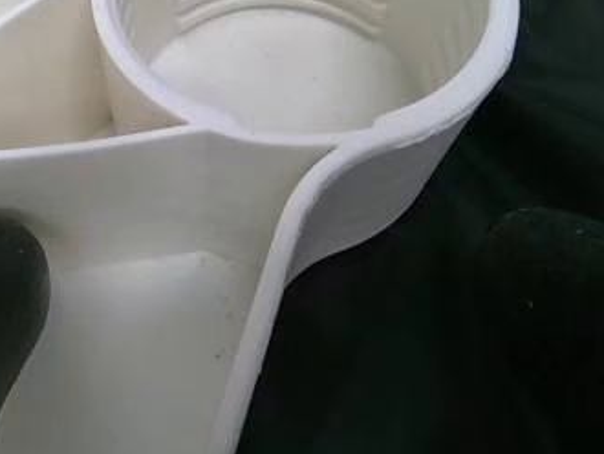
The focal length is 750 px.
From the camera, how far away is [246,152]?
0.277 feet

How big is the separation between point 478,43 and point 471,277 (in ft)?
0.118

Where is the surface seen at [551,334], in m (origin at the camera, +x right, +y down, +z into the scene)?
(0.027, 0.012, 0.086)

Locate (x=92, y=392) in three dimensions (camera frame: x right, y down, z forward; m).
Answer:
(-0.030, 0.024, 0.106)

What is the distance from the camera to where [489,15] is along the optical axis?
9.5 cm

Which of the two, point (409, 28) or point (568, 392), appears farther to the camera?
point (409, 28)

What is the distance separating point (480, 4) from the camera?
0.097m

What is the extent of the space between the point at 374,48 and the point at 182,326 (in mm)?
57

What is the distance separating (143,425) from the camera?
105 millimetres

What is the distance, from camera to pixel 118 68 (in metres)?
0.096

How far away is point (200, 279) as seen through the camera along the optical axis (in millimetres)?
108

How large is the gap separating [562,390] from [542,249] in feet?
0.052

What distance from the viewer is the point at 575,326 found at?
0.270ft

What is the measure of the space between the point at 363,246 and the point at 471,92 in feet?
0.118

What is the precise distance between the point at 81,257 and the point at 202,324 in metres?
0.020

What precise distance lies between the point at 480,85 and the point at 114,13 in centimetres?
4.9

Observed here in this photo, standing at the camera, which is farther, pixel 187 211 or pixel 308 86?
pixel 308 86

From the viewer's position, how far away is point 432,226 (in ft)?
0.397

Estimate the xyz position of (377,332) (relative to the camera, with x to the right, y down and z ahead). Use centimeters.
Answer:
(1.1, 1.5, 11.0)

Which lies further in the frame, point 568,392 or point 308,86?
point 308,86

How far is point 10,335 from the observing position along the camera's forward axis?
3.72 inches
